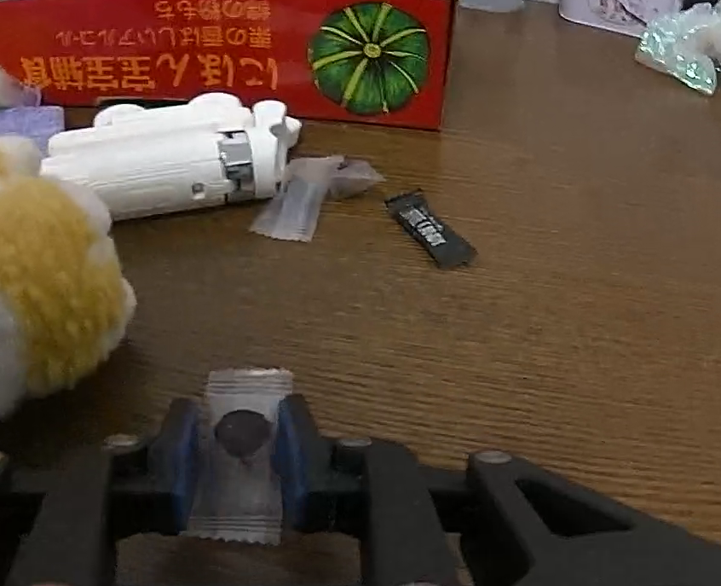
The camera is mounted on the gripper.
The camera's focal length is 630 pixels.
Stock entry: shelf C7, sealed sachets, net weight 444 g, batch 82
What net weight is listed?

444 g

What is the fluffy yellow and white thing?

a plush toy

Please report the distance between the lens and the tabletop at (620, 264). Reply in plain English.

Its depth is about 23.9cm.

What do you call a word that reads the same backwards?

a palindrome

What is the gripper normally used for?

grasping and holding objects

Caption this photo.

A gripper holds a small clear packet above a brown wooden surface scattered with assorted items.

